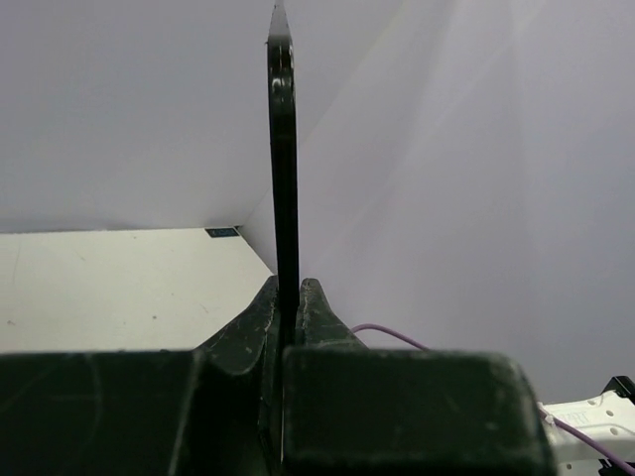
Input: Less than 38 cm from the camera: is that where pixel (605, 78) is? True or false?
Output: false
Input: Give me the depth of pixel (614, 157). A rough figure will do.
Output: about 69 cm
Input: Figure out whether pixel (403, 326) or pixel (231, 353) is nearer the camera.
Output: pixel (231, 353)
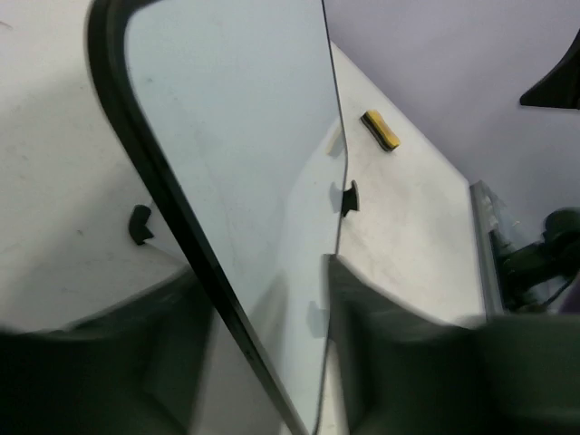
Input: Less than 36 cm from the camera: is that where pixel (32, 78) is? True or false?
Output: true
Input: Give me the depth of pixel (167, 379). A rough figure will do.
Output: about 8 cm
Input: Figure out whether pixel (525, 235) or pixel (294, 138) is nearer the camera.
Output: pixel (294, 138)
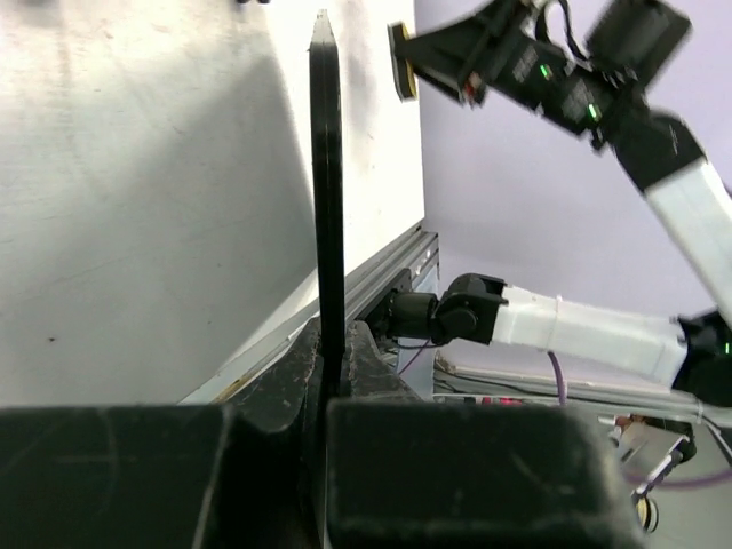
Input: Less than 100 cm from the camera: is that where pixel (587, 379) is? True or false?
Output: true
Input: Give me the depth of pixel (589, 406). A rough figure will do.
Output: about 83 cm
Input: Figure out whether pixel (414, 68) or pixel (173, 144) is nearer the camera.
Output: pixel (173, 144)
